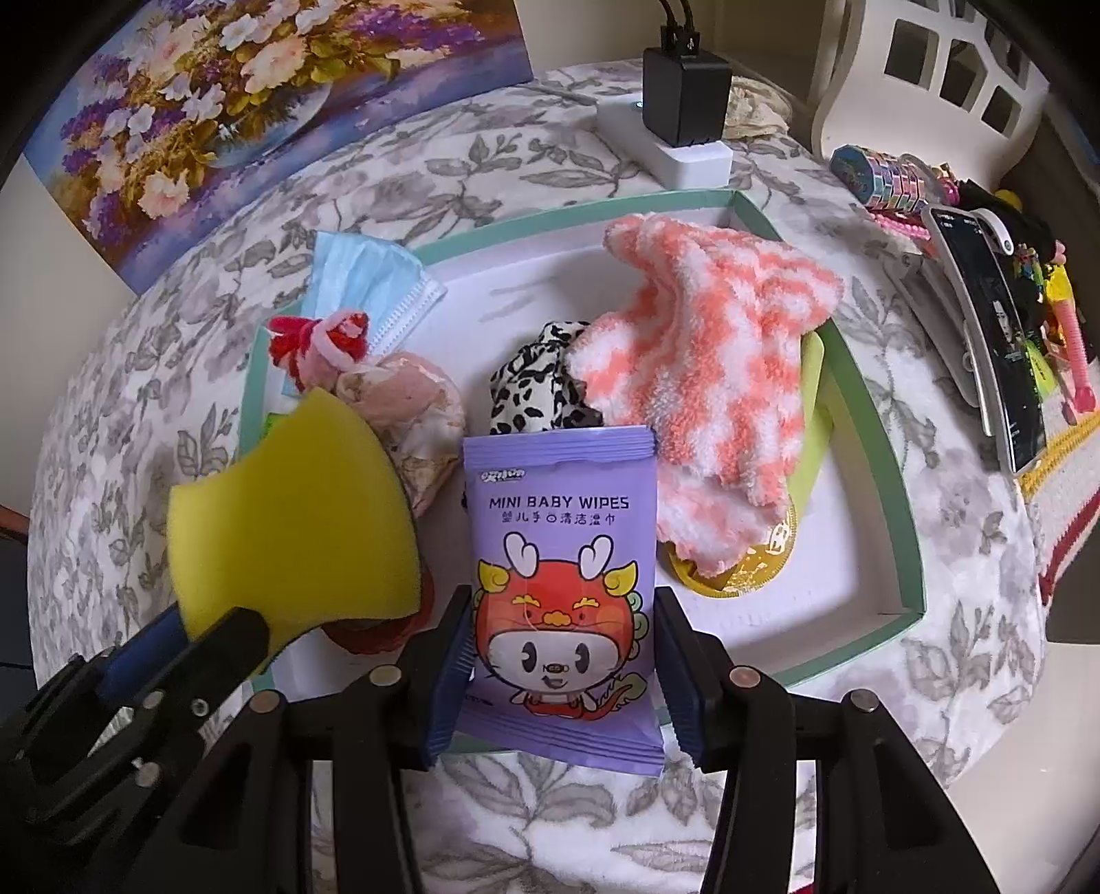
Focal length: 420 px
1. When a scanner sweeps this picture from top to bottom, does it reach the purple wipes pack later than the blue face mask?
yes
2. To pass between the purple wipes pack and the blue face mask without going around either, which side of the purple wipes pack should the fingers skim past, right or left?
left
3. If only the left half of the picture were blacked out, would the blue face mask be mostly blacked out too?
yes
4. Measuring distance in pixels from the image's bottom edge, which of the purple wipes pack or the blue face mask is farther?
the blue face mask
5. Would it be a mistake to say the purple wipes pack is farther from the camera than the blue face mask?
yes
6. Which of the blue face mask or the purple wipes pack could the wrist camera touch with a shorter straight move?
the purple wipes pack
